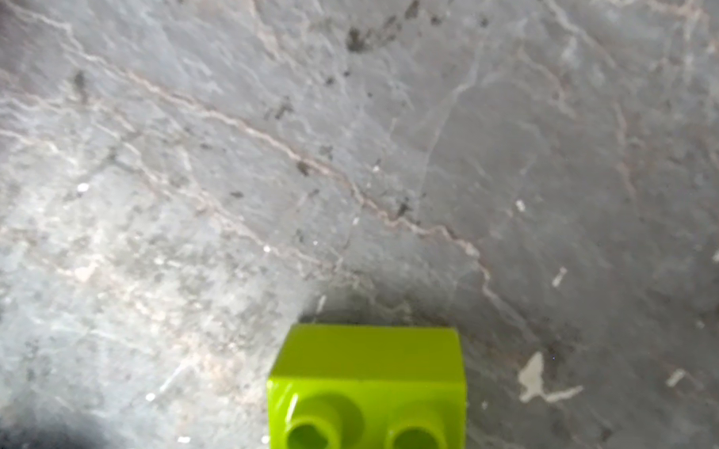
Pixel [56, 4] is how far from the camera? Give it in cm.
roughly 9.4 centimeters
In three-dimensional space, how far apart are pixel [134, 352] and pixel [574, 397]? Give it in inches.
roughly 3.5 inches
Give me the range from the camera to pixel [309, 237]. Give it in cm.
roughly 10.0 centimeters
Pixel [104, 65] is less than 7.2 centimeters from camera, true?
no
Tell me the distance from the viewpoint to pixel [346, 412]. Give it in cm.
roughly 8.5 centimeters
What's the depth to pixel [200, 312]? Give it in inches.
roughly 4.2 inches
